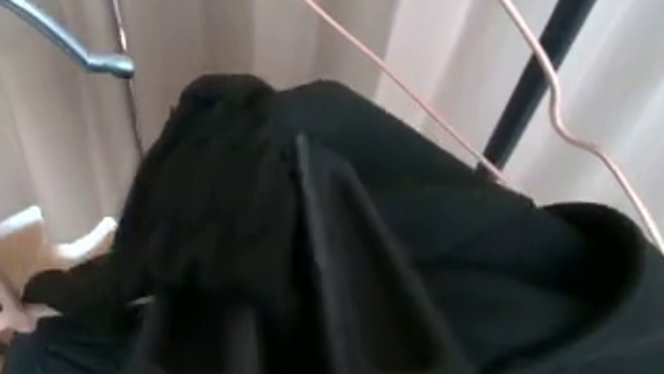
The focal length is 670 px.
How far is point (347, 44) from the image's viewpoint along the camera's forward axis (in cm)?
102.7

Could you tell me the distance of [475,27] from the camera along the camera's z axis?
1.022 meters

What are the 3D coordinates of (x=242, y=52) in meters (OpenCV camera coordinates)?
(-0.145, -0.211, 1.041)

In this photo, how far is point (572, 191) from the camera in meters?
1.285

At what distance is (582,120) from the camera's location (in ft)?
3.758

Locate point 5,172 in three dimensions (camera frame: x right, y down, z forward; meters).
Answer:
(-0.689, -0.031, 1.306)

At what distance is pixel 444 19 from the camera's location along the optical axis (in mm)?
991

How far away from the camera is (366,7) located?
0.964 metres

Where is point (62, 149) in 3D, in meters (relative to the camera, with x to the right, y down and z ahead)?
(-0.528, -0.073, 1.233)

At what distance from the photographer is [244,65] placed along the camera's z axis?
41.44 inches

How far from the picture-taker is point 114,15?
964mm

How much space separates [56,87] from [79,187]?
0.966 ft

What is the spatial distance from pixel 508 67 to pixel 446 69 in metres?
0.091

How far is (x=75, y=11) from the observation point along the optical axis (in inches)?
37.88
